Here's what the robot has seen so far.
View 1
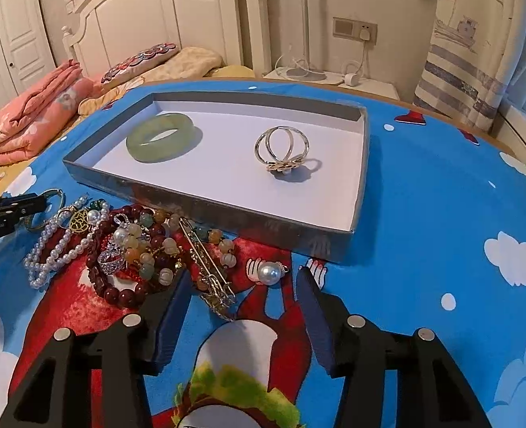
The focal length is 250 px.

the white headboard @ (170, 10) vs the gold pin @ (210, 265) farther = white headboard
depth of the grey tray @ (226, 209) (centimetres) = 14.5
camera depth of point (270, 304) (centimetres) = 13.3
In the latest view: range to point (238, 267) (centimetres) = 15.1
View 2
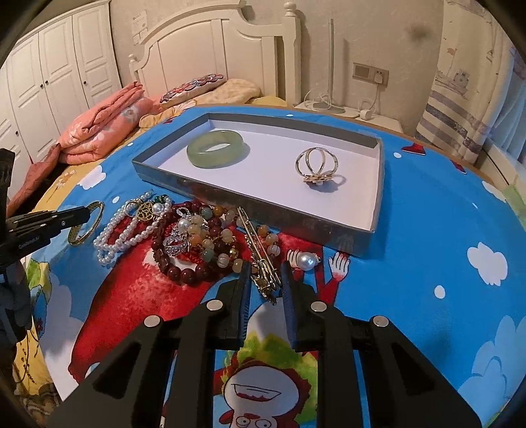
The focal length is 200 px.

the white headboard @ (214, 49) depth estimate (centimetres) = 87.7
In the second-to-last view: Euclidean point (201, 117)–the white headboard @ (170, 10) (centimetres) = 105.4
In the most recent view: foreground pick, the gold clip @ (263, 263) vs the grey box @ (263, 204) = gold clip
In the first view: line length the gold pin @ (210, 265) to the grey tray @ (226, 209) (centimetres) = 3.4
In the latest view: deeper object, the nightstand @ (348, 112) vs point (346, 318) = nightstand @ (348, 112)
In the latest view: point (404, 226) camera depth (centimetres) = 16.3
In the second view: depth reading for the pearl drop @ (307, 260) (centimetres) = 14.0
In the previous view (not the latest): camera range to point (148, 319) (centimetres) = 7.3
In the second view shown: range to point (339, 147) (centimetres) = 25.6
